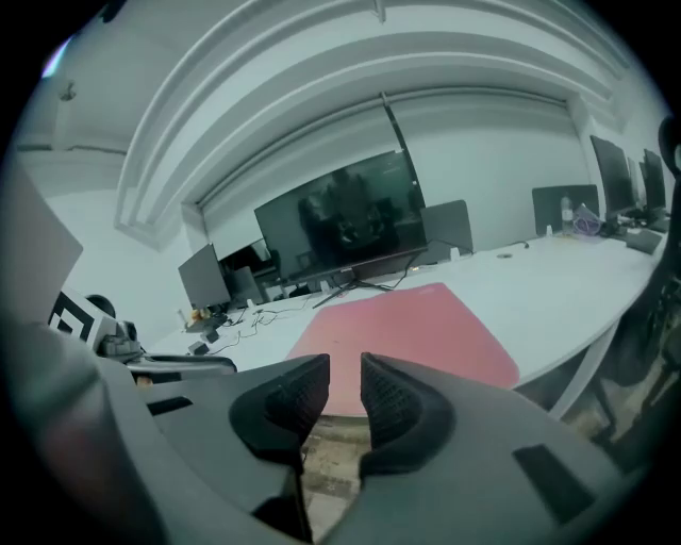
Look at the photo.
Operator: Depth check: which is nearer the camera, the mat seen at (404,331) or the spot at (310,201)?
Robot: the mat seen at (404,331)
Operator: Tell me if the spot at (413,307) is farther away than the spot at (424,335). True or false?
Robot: true
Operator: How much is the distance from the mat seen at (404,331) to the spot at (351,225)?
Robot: approximately 398 millimetres
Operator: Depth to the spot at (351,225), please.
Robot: approximately 568 millimetres
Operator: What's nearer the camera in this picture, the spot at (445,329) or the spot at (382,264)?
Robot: the spot at (445,329)
